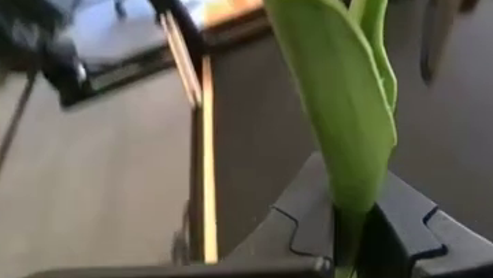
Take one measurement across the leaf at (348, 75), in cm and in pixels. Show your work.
True span ≈ 1.4 cm
Endpoints: (300, 93), (375, 66)
Span in pixels = √((375 - 300)² + (93 - 66)²) = 80 px
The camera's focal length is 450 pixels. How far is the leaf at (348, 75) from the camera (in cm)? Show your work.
Distance from the camera = focal length · true span / span in pixels = 450 · 1.4 / 80 = 7.9 cm
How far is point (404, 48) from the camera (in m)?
0.675
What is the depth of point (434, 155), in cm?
53.7
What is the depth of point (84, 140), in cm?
224.1
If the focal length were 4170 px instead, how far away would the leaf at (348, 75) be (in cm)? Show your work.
Distance from the camera = focal length · true span / span in pixels = 4170 · 1.4 / 80 = 73.0 cm
